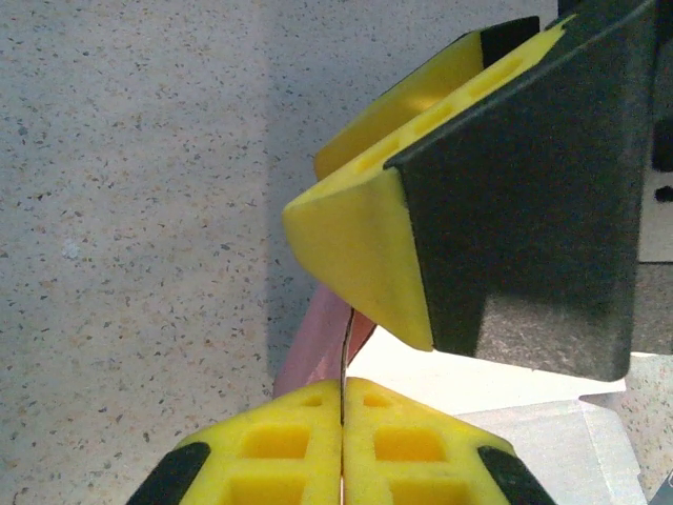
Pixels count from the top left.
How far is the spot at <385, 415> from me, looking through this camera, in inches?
2.9 in from the camera.
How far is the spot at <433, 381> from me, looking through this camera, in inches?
9.1 in from the camera.
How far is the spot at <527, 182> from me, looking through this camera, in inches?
2.3 in from the camera.
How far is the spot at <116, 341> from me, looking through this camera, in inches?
7.4 in from the camera.
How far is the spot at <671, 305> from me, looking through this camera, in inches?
2.8 in from the camera.
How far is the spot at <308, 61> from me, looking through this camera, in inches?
11.6 in from the camera.
